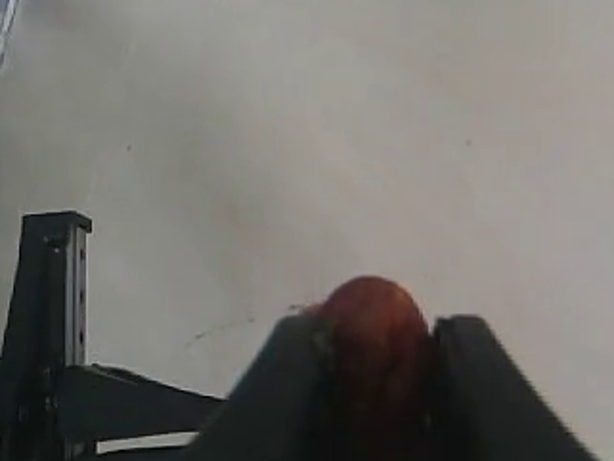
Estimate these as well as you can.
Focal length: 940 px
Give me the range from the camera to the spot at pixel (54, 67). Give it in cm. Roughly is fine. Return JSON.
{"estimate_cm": 101}

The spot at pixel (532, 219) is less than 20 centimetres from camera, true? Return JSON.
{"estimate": false}

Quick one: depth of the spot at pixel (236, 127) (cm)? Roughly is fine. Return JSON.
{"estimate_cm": 61}

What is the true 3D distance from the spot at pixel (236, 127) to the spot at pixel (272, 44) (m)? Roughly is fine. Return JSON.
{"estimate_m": 0.06}

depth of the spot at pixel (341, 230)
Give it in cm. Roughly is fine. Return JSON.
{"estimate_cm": 49}

